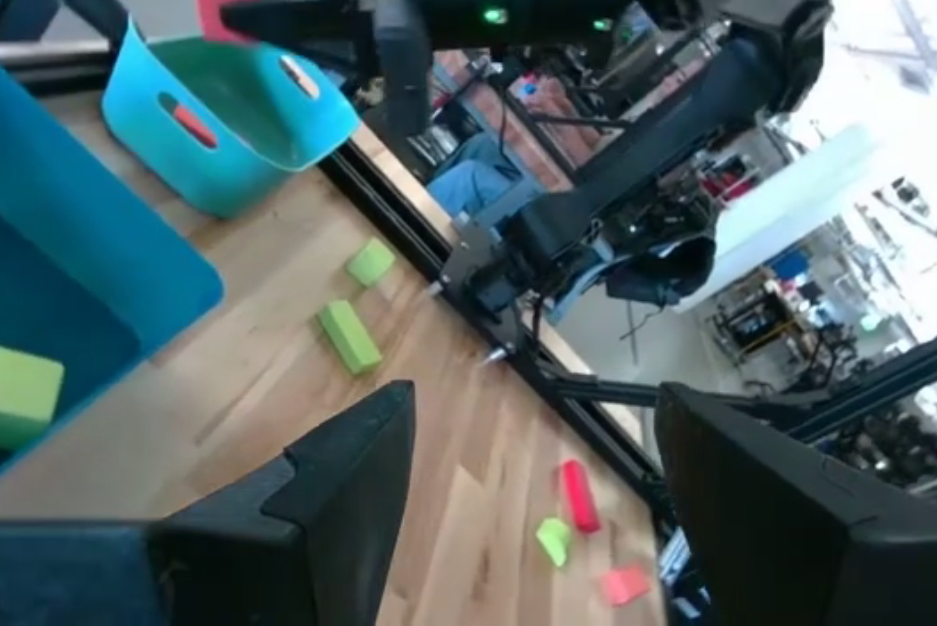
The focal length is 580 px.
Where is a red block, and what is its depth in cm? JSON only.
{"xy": [579, 494], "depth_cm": 62.1}
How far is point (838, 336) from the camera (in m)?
4.15
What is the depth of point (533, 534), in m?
0.53
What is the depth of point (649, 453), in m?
0.82
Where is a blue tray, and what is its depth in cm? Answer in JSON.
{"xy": [75, 284], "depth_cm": 32.7}
